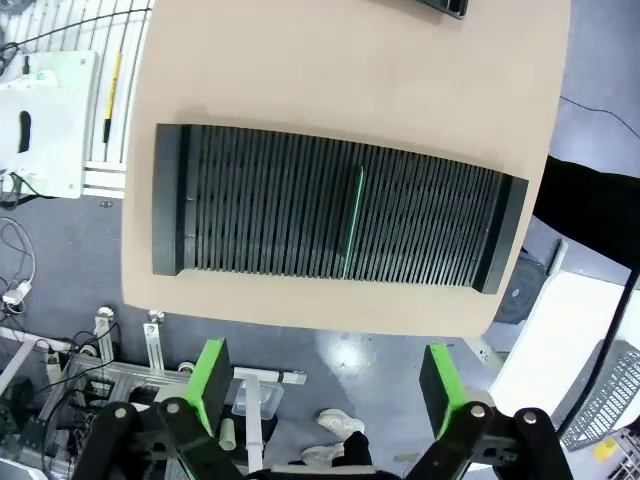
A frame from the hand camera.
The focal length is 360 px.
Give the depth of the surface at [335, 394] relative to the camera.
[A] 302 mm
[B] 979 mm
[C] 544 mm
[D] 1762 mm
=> D
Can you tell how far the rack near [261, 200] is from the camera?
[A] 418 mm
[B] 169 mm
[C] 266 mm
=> A
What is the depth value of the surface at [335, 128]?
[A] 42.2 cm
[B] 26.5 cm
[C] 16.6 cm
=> A
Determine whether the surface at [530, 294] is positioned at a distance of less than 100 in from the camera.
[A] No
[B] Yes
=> B
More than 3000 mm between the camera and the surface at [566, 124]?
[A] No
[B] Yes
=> A
